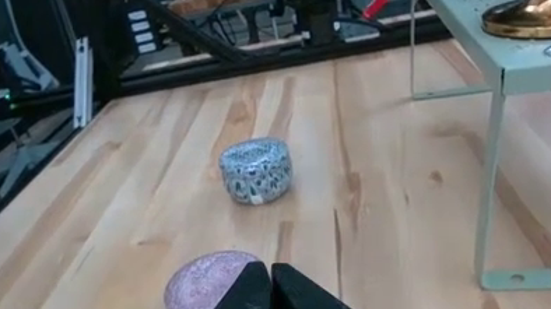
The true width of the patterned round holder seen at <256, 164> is 2.3 inches.
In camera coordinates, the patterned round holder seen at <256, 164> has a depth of 14.7 inches.
